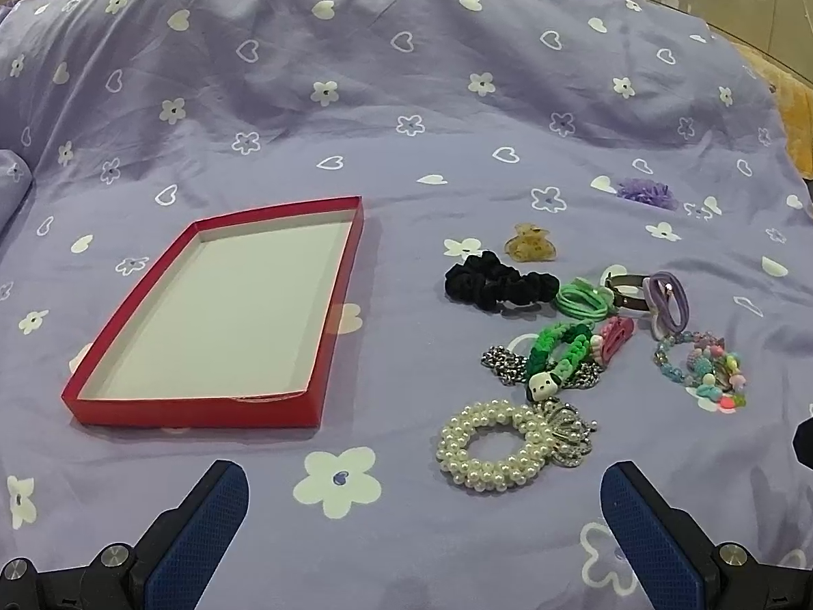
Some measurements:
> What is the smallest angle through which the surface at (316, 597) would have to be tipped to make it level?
0 deg
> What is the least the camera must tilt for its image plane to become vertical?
36 deg
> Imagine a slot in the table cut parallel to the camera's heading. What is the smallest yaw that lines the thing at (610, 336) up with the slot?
44 deg
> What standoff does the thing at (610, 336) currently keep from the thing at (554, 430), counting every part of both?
5 centimeters
